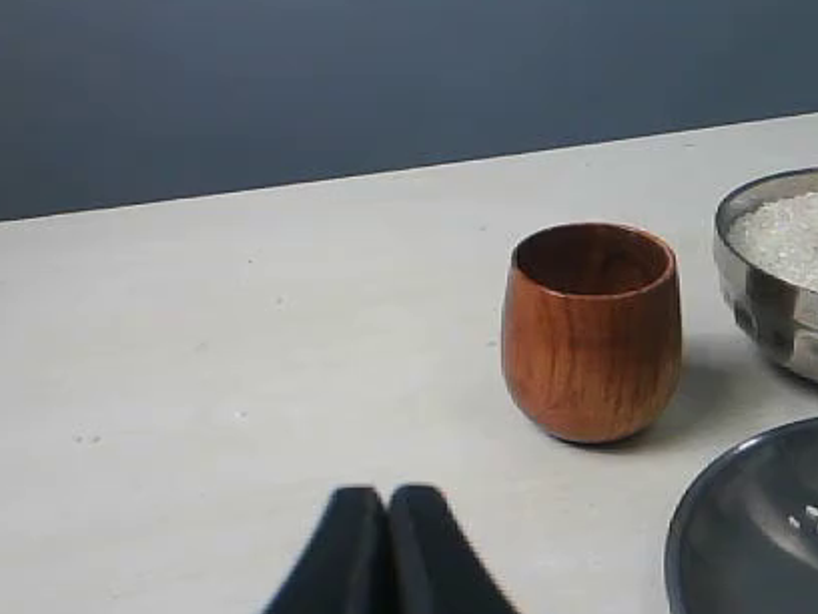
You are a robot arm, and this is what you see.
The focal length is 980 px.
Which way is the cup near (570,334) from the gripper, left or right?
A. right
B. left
A
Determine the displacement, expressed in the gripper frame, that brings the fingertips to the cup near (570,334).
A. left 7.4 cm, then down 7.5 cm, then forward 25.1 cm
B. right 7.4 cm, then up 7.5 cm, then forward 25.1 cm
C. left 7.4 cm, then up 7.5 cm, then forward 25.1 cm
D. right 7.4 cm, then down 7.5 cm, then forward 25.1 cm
D
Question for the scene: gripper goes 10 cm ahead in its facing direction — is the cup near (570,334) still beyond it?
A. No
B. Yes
B
